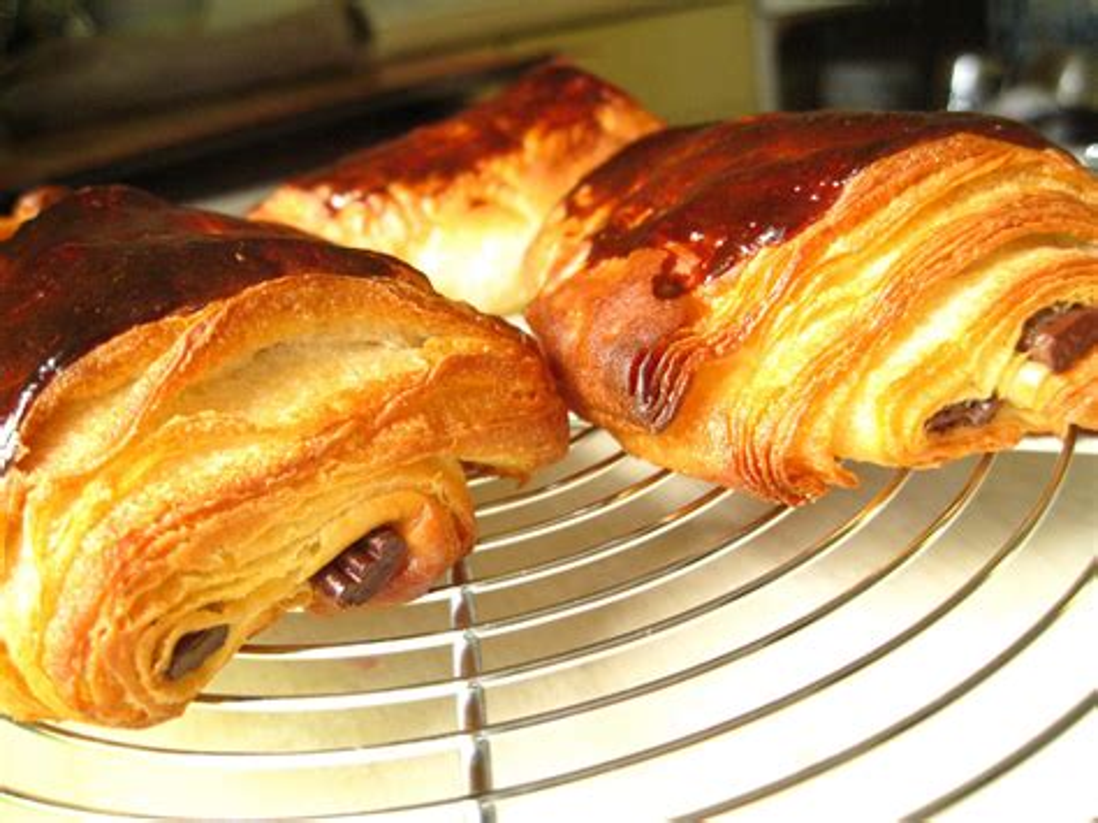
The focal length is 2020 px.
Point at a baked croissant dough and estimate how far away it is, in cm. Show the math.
Position in the image: (471, 184)
Edge pixels: (253, 216), (647, 114)
Apparent size = sqrt((647 - 253)^2 + (216 - 114)^2) = 407 px
Physical size ≈ 7.9 cm
Depth = focal length * physical size / apparent size = 2020 * 7.9 / 407 = 39.2 cm
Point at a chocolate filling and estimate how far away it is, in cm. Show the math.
Position in the image: (362, 569)
Edge pixels: (323, 596), (404, 541)
Apparent size = sqrt((404 - 323)^2 + (596 - 541)^2) = 98 px
Physical size ≈ 1.4 cm
Depth = focal length * physical size / apparent size = 2020 * 1.4 / 98 = 28.9 cm
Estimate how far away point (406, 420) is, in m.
0.278
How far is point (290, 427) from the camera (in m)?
0.269
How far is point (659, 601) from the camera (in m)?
0.297
